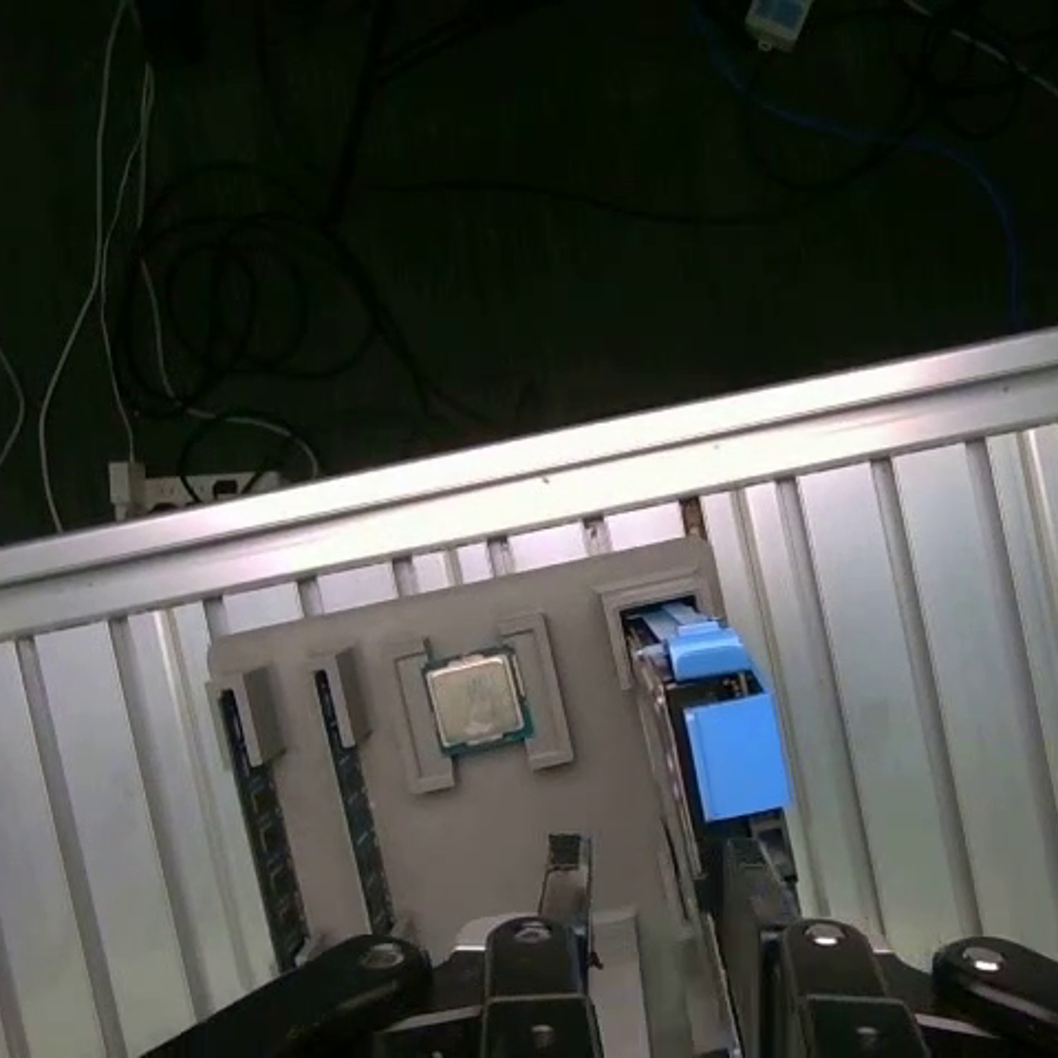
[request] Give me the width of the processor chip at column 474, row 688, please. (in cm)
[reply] Roughly 3.4 cm.
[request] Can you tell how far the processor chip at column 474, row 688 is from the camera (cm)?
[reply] Roughly 33.6 cm.
